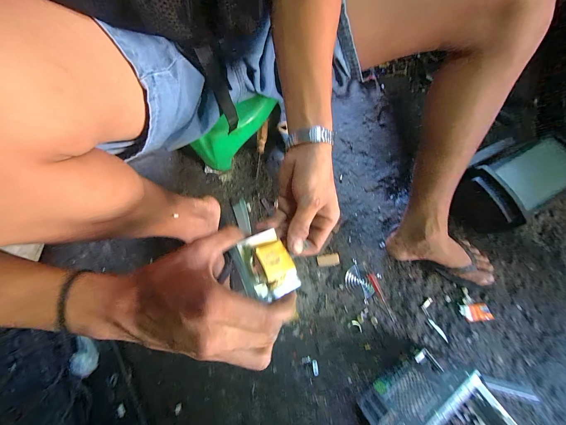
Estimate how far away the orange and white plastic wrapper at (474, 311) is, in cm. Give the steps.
Edges: (460, 314), (490, 311)
Actual size ≈ 7.1 cm
Size in the image = √((490 − 460)² + (314 − 311)²) = 30 px
Focal length ≈ 250 px
Distance = focal length × actual size ÷ size in the image = 250 × 7.1 ÷ 30 = 59.2 cm
